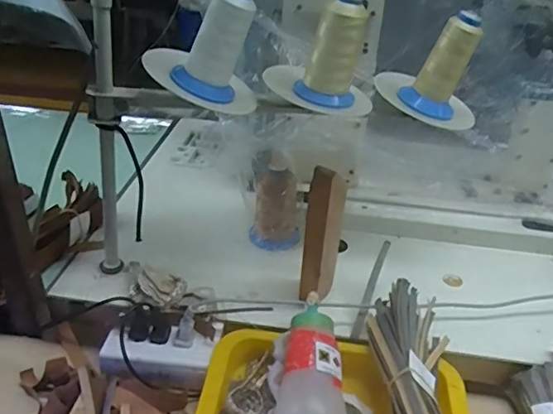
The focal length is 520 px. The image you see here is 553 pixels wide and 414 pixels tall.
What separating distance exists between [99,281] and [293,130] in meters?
0.330

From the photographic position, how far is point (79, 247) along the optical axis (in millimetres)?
677

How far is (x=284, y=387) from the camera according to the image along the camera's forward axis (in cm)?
49.9

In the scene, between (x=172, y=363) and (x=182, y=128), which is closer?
(x=172, y=363)

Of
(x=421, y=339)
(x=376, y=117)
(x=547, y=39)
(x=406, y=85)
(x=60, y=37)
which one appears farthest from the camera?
(x=376, y=117)

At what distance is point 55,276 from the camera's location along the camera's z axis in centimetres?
64.2

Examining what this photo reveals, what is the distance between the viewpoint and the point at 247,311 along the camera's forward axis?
1.925 feet

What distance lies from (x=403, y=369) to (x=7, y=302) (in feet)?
1.447

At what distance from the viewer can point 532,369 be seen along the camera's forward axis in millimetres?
546

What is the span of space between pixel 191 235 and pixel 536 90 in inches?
20.79

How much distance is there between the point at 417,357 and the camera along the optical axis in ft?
1.670

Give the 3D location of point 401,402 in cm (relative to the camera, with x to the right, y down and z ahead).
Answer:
(11.2, 17.7, 47.1)

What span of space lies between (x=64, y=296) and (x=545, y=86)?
696 mm

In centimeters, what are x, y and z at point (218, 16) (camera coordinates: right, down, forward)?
(-5.6, -18.2, 49.9)

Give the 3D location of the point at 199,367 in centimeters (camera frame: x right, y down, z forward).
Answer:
(-8.0, 16.7, 54.5)

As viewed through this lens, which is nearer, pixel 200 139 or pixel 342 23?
pixel 342 23

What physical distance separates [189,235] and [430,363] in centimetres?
37.1

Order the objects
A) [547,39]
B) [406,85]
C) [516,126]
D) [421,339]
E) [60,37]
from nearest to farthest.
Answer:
[60,37], [421,339], [406,85], [547,39], [516,126]

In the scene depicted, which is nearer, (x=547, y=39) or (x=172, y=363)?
(x=172, y=363)

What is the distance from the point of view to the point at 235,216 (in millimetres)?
754

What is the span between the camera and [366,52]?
0.733 metres

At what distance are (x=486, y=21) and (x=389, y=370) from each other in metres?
0.485

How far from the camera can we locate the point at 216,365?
1.740 ft
